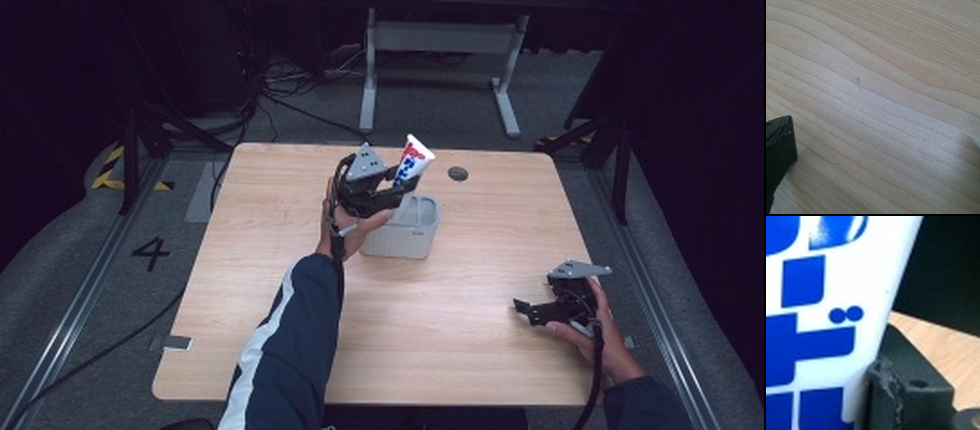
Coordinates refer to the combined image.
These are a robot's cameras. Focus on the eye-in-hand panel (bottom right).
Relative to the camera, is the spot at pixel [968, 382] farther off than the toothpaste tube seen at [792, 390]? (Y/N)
Y
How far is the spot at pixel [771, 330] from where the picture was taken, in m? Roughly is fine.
Somewhere near 0.08 m.
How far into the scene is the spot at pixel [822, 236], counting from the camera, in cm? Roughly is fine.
It's 8 cm away.
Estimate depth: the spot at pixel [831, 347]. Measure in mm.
Maybe 88 mm.
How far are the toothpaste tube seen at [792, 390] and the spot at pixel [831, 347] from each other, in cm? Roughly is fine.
The distance is about 1 cm.
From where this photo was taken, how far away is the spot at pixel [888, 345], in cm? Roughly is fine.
Maybe 10 cm.
